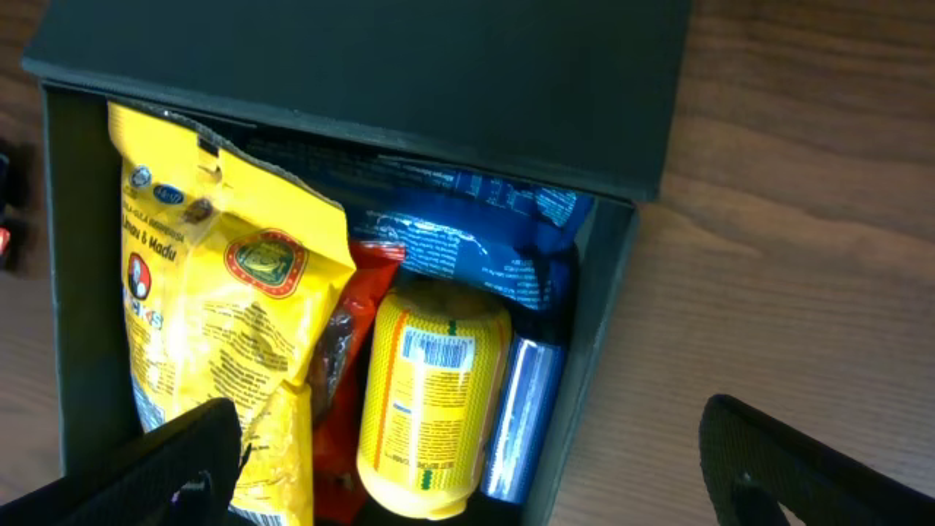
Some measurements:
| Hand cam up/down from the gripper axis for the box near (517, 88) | Up. |
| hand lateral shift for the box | Right 0.016 m. |
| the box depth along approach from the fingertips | 0.075 m. |
